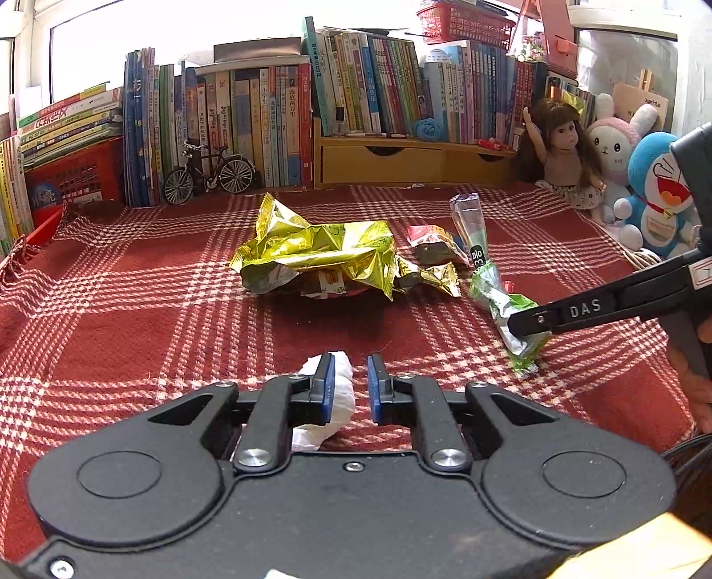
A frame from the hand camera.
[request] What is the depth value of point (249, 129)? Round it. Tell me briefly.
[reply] Point (249, 129) is at a depth of 54 cm.
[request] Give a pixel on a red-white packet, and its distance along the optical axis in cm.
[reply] (430, 243), 33 cm
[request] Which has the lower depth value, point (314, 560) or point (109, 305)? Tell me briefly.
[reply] Between point (314, 560) and point (109, 305), the one more in the foreground is point (314, 560).
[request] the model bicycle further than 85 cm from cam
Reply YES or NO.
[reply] NO.
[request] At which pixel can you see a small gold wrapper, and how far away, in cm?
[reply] (434, 276), 29 cm
